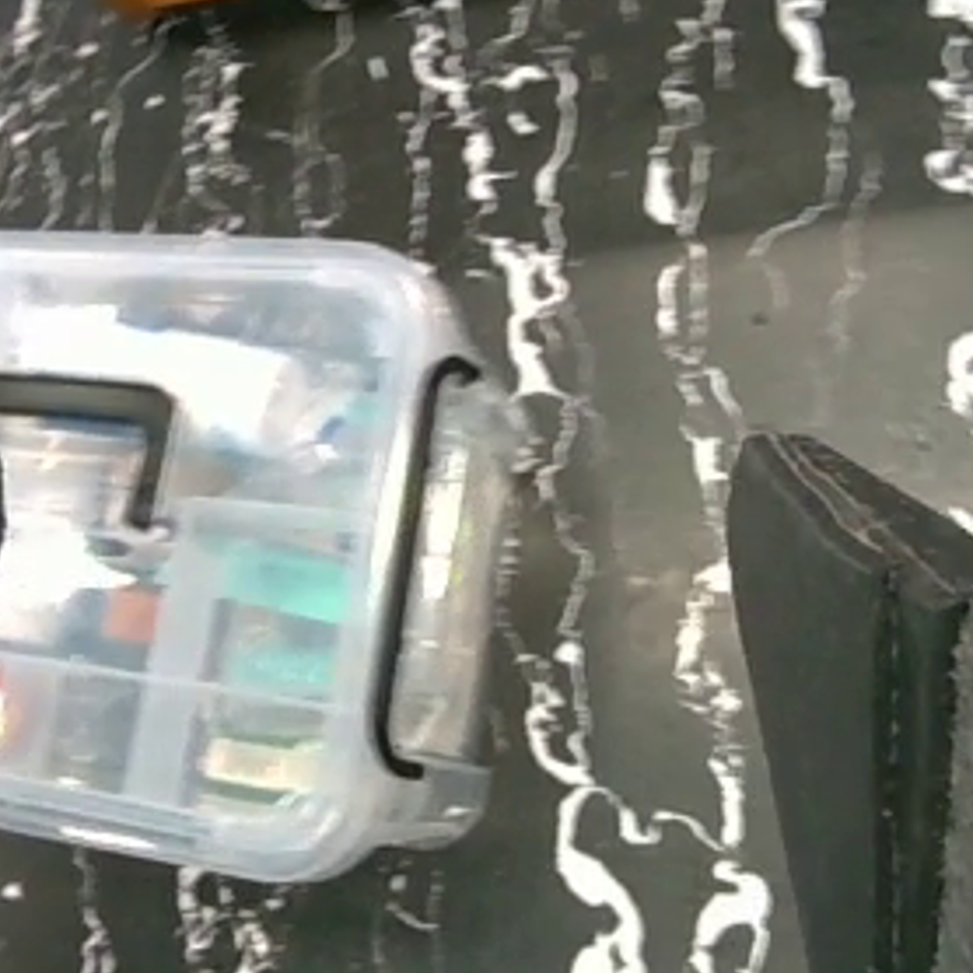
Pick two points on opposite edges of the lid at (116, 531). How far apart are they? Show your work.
True size ≈ 16.7 cm
Endpoints: (91, 842), (141, 235)
Size in pixels = √((141 − 91)² + (842 − 235)²) = 609 px
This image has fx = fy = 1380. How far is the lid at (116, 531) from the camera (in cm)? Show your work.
Depth = focal length × true size ÷ size in pixels = 1380 × 16.7 ÷ 609 = 37.8 cm
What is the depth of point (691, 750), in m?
0.436
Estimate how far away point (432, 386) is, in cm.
36.9
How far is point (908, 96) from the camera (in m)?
0.487
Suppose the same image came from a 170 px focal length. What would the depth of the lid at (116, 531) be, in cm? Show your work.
Depth = focal length × true size ÷ size in pixels = 170 × 16.7 ÷ 609 = 4.7 cm
